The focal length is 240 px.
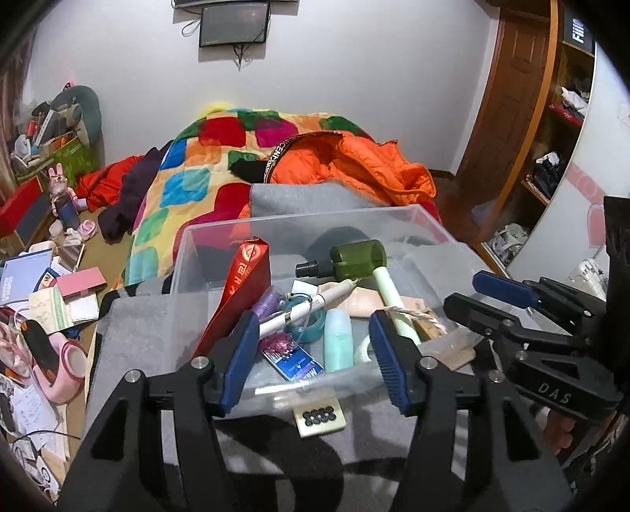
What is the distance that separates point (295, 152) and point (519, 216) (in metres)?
1.562

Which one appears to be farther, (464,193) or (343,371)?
(464,193)

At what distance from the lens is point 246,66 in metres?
1.120

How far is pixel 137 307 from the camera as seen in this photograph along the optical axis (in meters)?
0.201

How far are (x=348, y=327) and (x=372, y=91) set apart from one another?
70.61 inches

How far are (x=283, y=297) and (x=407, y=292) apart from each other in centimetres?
14.1

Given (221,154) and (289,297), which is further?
(221,154)

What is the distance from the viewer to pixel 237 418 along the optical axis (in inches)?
5.71

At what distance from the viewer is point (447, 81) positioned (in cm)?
140.9

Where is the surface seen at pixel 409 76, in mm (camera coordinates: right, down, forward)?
(717, -1351, 1369)

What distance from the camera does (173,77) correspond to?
99.9 centimetres

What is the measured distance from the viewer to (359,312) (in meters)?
0.226

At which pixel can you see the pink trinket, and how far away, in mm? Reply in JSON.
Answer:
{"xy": [280, 342], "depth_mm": 191}

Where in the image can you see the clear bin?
(315, 221)

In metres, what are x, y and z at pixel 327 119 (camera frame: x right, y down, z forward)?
(0.044, -0.513, 0.819)

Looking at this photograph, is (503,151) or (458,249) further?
(503,151)

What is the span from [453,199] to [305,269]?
2.073m

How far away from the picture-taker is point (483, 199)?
1775 millimetres

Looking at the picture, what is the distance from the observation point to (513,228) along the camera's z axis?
3.880ft
